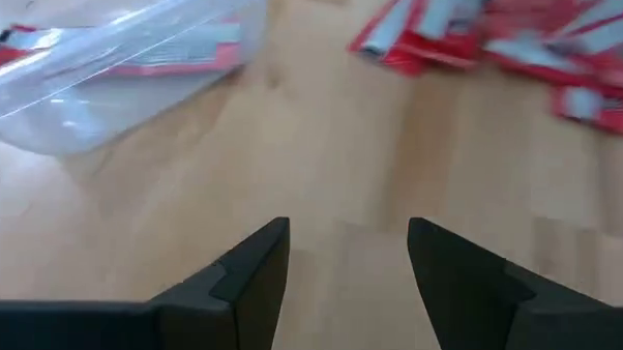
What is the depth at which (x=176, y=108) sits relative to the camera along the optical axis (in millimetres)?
197

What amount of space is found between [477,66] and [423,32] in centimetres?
4.2

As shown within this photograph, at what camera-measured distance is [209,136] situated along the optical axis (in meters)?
0.188

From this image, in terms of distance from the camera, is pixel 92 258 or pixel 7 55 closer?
pixel 92 258

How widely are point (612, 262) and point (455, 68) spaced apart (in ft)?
0.438

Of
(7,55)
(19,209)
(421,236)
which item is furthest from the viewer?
(7,55)

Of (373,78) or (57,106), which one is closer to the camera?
(57,106)

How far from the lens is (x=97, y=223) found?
0.163 m

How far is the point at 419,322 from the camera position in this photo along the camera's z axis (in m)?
0.141

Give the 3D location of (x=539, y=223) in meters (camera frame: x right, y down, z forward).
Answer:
(0.113, 0.024, 0.162)

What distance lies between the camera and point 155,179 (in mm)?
175

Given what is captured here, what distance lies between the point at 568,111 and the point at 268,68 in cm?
18.4

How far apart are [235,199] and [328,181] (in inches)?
1.89

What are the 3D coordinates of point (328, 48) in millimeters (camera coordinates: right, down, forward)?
(11, -84, 221)

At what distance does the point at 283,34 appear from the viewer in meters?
0.228

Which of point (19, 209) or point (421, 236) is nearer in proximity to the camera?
point (421, 236)

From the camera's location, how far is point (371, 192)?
0.171 metres

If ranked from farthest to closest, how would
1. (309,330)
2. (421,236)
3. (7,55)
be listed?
(7,55)
(309,330)
(421,236)

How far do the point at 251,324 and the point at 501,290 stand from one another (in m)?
0.048

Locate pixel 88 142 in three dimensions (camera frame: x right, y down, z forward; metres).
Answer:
(-0.118, -0.017, 0.177)

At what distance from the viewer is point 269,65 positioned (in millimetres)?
214

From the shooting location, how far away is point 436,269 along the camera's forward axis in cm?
8.6

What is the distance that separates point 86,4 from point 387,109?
0.747 ft
